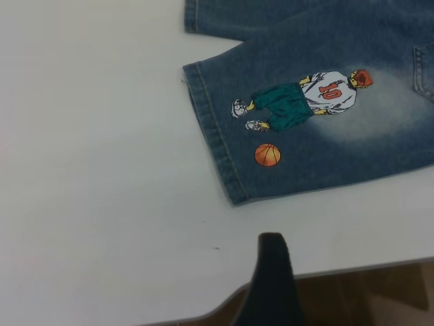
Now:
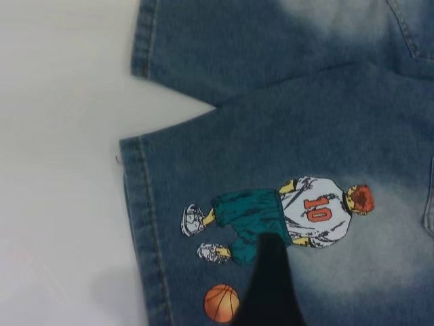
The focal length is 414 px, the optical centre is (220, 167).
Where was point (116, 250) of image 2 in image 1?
[191, 121]
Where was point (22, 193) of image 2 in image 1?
[133, 99]
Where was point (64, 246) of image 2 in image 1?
[161, 123]
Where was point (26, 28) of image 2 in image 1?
[122, 14]
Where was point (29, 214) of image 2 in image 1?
[139, 110]
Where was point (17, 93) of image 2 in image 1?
[122, 49]
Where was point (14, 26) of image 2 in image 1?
[115, 15]
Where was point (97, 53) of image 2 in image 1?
[164, 21]
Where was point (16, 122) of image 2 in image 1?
[124, 64]
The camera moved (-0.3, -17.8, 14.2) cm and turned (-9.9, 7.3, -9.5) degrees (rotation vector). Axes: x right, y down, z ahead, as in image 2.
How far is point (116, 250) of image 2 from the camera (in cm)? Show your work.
Same point in image 1: (191, 121)
Lens distortion: small
Corrected for the turn = (191, 121) rotated by (9.9, -7.3, 9.5) degrees = (150, 36)
Shift in y = 36 - 250 = -214 px
Pixels from centre = 36 - 167 = -131 px
Depth = (focal length · move down - pixels from centre · move ahead) / shift = (414 · (-17.8) - (-131) · 14.2) / (-214) = (-7369.2 - (-1860.2)) / (-214) = -5509 / (-214) = 25.7 cm
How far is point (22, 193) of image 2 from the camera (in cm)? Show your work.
Same point in image 1: (133, 99)
Lens distortion: small
Corrected for the turn = (133, 99) rotated by (9.9, -7.3, 9.5) degrees = (90, -1)
Shift in y = -1 - 193 = -194 px
Pixels from centre = -1 - 167 = -168 px
Depth = (focal length · move down - pixels from centre · move ahead) / shift = (414 · (-17.8) - (-168) · 14.2) / (-194) = (-7369.2 - (-2385.6)) / (-194) = -4983.6 / (-194) = 25.7 cm
